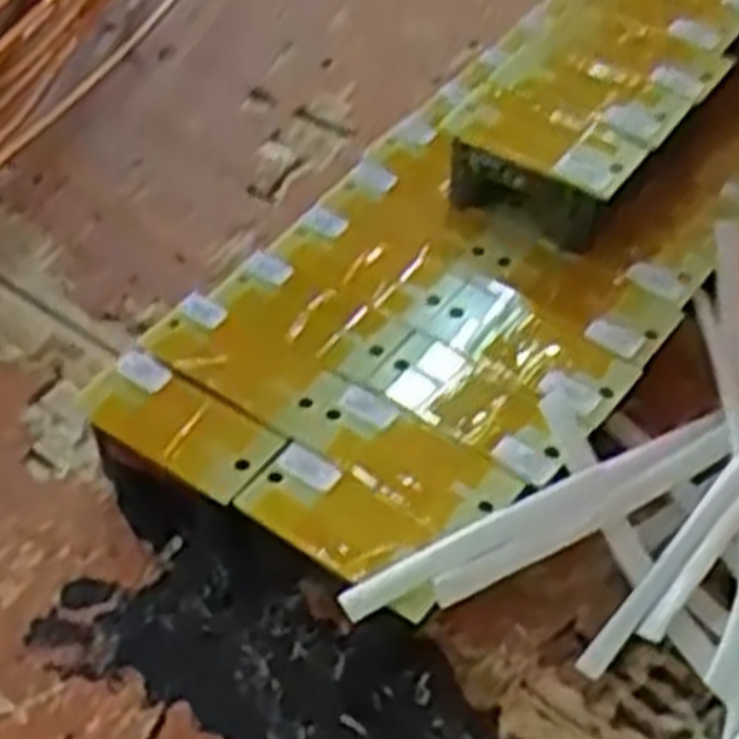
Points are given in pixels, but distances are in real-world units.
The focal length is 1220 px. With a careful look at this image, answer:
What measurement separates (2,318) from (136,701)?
0.613 ft

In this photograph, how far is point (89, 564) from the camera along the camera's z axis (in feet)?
1.347

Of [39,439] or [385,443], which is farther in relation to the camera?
[39,439]

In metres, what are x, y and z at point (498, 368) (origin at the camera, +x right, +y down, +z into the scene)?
(0.045, 0.000, 0.433)

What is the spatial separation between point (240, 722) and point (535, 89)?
10.16 inches

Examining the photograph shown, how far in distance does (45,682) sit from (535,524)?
162mm

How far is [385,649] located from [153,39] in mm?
365

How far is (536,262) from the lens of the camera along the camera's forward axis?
1.513ft

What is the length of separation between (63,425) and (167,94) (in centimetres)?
20.7

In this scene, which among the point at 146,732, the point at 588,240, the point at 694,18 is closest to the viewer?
the point at 146,732

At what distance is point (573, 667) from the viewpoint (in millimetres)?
383

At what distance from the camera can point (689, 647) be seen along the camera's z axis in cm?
37.7

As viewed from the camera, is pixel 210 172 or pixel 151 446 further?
pixel 210 172

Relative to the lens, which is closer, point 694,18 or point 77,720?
point 77,720

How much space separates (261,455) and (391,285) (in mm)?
91

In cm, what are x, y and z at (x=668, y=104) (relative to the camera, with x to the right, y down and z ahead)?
(11.3, -10.0, 47.2)

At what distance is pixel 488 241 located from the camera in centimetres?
47.2

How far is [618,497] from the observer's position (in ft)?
1.291

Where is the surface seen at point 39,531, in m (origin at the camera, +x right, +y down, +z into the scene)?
(-0.116, 0.057, 0.420)

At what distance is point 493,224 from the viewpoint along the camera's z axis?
47.9 centimetres

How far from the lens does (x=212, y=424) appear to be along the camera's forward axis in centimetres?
40.6

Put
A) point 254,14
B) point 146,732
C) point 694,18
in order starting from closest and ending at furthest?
1. point 146,732
2. point 694,18
3. point 254,14

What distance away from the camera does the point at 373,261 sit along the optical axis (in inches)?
18.16
